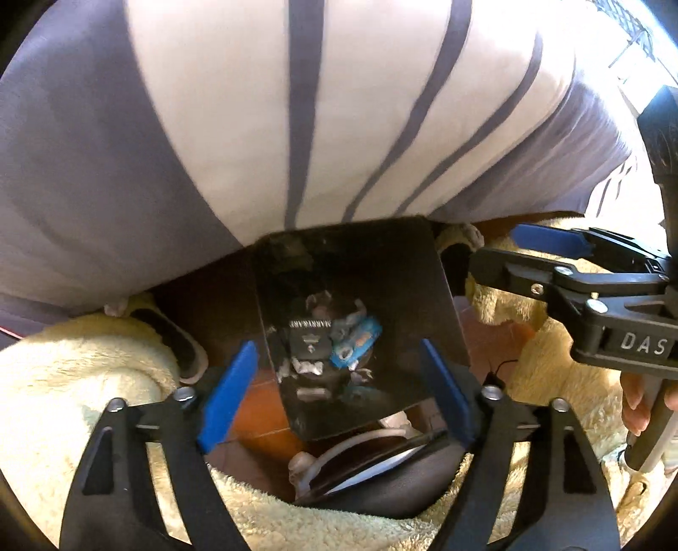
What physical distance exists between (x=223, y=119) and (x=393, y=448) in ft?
1.083

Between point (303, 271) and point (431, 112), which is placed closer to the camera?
point (431, 112)

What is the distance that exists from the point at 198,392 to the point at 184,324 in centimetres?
38.7

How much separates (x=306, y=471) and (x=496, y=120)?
45.4cm

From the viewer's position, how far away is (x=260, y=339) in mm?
415

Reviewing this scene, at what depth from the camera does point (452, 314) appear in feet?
0.826

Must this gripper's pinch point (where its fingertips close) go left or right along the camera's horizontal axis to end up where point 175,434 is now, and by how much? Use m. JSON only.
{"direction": "left", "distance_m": 0.045}

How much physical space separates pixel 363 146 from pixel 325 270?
13.7 cm

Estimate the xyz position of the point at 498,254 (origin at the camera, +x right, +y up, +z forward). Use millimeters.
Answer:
(71, 8, 101)

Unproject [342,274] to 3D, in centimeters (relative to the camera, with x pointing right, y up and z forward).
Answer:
(0.2, -0.1, 23.7)

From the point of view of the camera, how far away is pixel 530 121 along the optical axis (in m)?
0.104

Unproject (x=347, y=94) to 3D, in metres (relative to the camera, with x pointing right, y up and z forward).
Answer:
(0.003, 0.063, 0.077)

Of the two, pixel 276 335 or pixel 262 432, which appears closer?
pixel 276 335

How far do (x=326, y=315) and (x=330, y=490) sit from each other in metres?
0.206

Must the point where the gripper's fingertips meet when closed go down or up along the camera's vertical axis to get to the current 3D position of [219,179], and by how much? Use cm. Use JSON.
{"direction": "up", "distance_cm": 7.5}

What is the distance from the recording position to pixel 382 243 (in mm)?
252

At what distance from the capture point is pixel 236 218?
14.7 cm

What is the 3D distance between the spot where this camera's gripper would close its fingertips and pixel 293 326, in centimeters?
9.6

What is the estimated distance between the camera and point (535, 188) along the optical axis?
20.1 cm

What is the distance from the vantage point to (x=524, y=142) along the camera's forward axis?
0.129m

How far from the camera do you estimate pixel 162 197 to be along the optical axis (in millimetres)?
92

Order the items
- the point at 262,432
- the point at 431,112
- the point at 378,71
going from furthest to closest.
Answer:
the point at 262,432, the point at 431,112, the point at 378,71

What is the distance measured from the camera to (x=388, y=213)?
241 millimetres

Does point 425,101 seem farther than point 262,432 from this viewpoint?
No

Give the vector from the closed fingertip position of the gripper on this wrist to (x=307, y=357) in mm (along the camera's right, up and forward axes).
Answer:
(-27, -37, 84)

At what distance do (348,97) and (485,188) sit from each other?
0.582 feet

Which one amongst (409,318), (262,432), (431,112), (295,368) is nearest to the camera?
(431,112)
